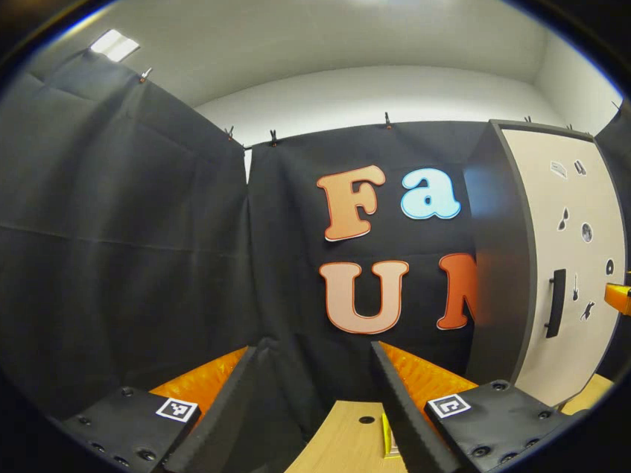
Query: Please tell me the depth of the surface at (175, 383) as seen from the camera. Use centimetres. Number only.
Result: 8.2
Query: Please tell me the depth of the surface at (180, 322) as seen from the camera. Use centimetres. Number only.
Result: 53.6
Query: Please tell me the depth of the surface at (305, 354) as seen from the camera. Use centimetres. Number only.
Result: 93.2
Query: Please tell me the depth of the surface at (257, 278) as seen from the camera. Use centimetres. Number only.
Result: 97.5
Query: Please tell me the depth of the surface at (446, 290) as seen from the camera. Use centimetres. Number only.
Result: 78.2
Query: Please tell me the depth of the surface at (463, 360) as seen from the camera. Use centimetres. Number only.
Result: 69.6
